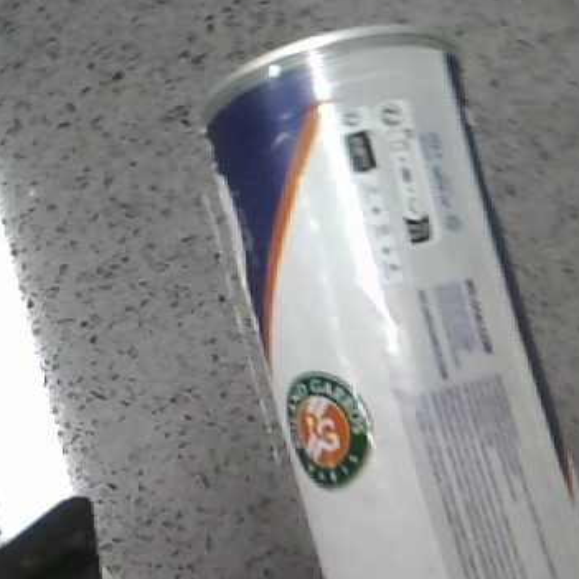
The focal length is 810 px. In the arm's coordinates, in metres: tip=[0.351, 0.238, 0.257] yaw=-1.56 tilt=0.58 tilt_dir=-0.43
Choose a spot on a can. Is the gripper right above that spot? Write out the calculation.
Can: pixel (464, 569)
Where the gripper would land: (256, 500)
Error right in the image ≈ 0.038 m
Error up in the image ≈ -0.013 m
Image right, in the arm's axes = (cos(yaw), sin(yaw)) = (cos(-1.56), sin(-1.56)) = (0.011, -1.000)
Image up, in the arm's axes = (-sin(yaw), cos(yaw)) = (1.000, 0.011)
Move = error right * image right + error up * image up = 0.038 * (0.011, -1.000) + (-0.013) * (1.000, 0.011) = (-0.013, -0.038) m
New position = tip + move = (0.351, 0.238) + (-0.013, -0.038) = (0.338, 0.200) m
Length of the move = sqrt((-0.013)^2 + (-0.038)^2) = 0.040 m
Lined up (within 0.02 m)? 0.040 >= 0.02, so no
